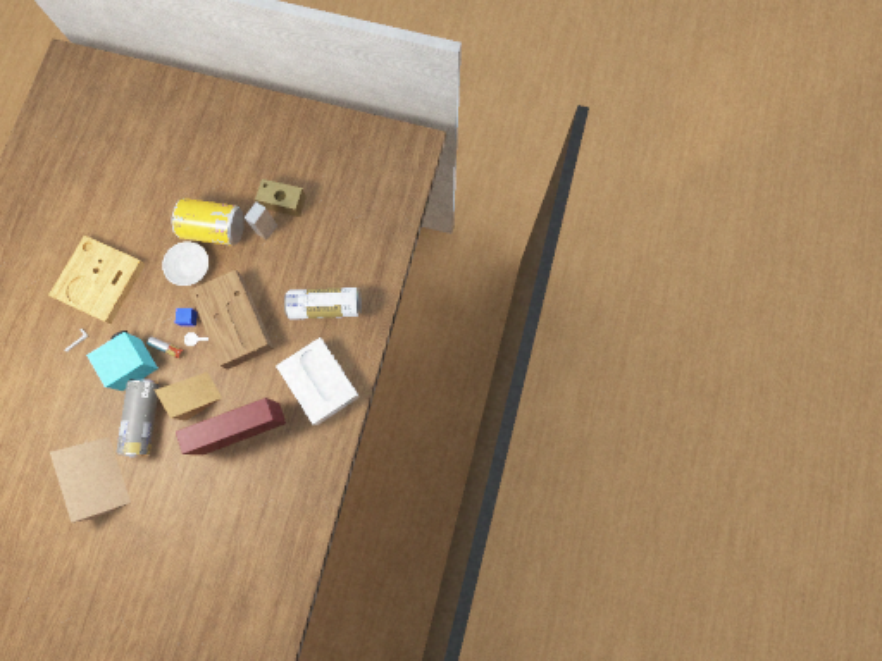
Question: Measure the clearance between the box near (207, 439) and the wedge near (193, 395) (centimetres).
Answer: 3

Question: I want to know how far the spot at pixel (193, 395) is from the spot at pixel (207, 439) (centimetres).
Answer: 12

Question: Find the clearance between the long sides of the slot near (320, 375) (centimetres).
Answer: 4

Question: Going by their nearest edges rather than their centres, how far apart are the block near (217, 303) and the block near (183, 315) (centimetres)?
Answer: 1

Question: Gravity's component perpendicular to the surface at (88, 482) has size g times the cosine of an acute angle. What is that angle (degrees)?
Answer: 41

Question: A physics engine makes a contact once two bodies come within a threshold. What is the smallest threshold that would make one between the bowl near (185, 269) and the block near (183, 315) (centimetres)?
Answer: 4

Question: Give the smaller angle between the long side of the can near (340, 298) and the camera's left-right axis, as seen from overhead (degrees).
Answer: 3

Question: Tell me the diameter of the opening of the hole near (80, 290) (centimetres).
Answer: 5

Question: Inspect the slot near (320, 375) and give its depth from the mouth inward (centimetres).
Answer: 1

